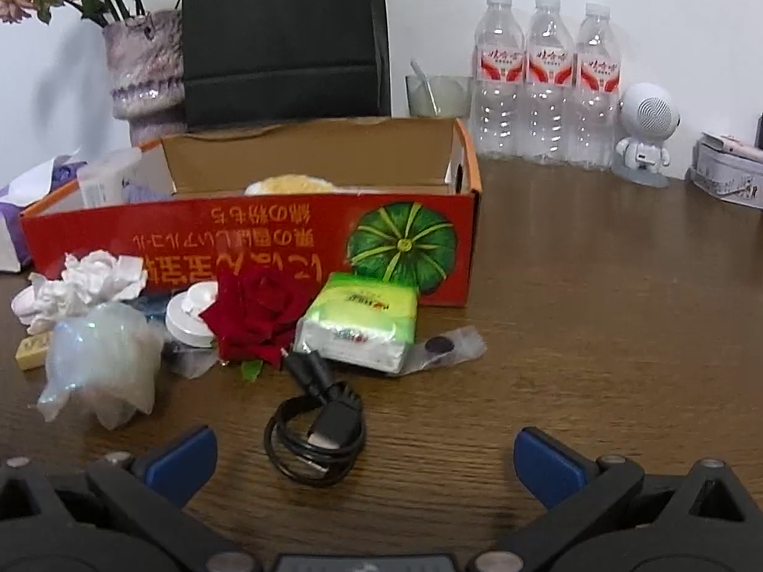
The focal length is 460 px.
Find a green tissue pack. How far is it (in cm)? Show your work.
Location: (359, 321)
Endpoints: (308, 310), (414, 332)
Size in the image = √((414 - 308)² + (332 - 310)²) = 108 px
Actual size ≈ 4.9 cm
Distance = focal length · actual size / size in the image = 460 · 4.9 / 108 = 20.9 cm
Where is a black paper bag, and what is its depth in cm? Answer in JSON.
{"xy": [284, 16], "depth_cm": 43.7}
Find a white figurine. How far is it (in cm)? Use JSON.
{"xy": [650, 115], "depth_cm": 43.7}
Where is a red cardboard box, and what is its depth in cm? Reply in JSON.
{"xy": [404, 215], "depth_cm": 23.0}
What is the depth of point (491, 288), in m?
0.279
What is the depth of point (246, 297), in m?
0.229
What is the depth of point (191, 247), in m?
0.259
